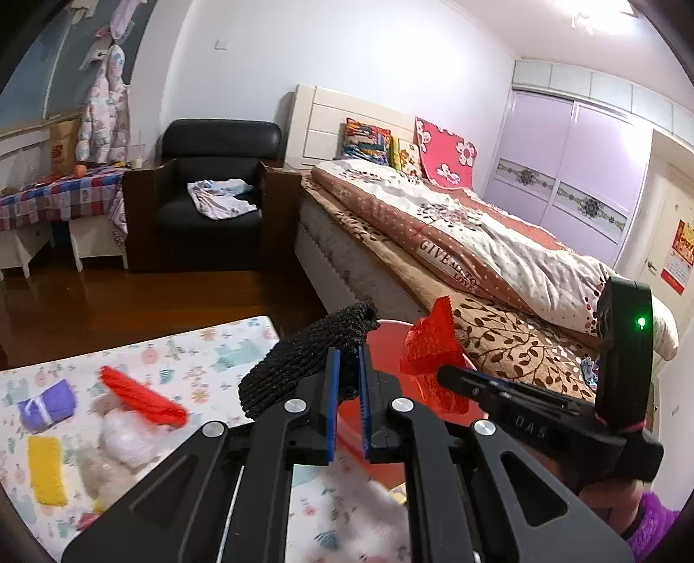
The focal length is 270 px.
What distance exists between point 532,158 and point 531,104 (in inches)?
27.26

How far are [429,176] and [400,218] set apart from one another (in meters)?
1.411

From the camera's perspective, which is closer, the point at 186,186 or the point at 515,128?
the point at 186,186

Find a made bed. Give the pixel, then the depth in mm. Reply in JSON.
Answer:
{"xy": [456, 234], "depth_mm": 629}

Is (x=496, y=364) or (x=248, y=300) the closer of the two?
(x=496, y=364)

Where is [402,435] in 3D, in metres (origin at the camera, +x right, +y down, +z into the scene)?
(0.016, 0.045, 0.070)

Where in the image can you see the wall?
(150, 94)

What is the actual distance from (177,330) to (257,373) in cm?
99.3

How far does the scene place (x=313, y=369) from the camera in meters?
0.132

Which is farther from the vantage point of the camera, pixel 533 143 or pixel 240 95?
pixel 533 143

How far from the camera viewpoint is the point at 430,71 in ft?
5.577

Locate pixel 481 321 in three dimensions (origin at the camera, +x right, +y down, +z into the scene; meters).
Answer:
(0.271, 0.072, 0.493)

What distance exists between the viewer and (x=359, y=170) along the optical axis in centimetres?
130.9

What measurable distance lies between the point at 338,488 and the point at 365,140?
6.239 ft

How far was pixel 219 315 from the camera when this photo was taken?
1.032m

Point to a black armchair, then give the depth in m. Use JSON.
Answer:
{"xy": [213, 191], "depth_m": 1.158}

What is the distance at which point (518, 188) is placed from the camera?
233.9 cm

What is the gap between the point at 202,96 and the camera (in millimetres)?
1253

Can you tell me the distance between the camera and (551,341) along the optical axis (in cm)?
46.0

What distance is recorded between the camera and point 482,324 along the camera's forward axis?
1.594ft
